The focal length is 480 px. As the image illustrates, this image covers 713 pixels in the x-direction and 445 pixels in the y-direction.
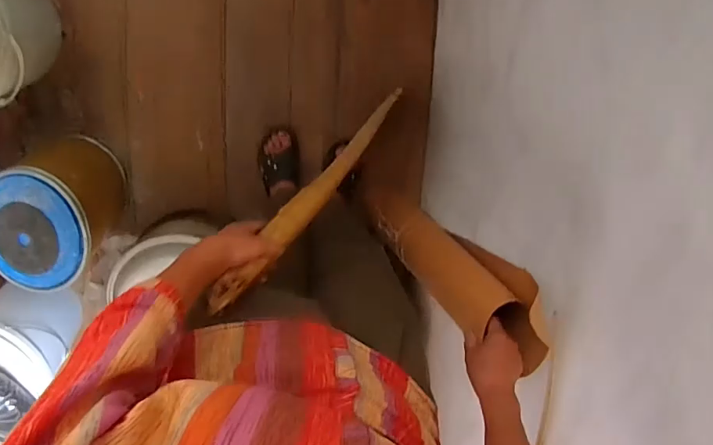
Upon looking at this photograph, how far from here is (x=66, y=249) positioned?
90.4cm

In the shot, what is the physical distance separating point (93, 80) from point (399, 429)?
110.9 cm

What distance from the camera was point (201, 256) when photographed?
1.732 ft

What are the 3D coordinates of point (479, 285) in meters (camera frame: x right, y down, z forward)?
(0.191, 0.095, 0.724)

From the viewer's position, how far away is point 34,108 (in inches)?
41.34

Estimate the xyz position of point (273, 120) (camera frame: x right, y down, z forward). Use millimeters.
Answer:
(-204, -254, 1167)

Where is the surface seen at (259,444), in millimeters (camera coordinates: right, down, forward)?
(-52, 125, 246)

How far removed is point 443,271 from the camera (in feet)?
2.632

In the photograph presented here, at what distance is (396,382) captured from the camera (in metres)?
0.560

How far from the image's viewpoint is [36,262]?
91.8cm

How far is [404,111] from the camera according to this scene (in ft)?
3.927

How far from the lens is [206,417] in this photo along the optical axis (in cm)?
25.8

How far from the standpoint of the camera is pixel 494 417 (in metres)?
0.526
